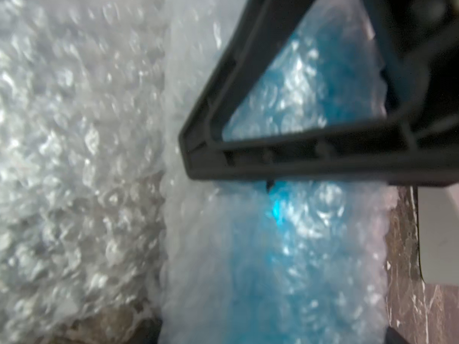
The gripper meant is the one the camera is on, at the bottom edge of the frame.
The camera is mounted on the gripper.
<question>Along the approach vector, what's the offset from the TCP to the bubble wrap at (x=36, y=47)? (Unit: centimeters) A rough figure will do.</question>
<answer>3</answer>
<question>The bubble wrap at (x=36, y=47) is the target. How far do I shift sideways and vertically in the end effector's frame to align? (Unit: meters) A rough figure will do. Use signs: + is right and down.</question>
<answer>-0.07, -0.09</answer>
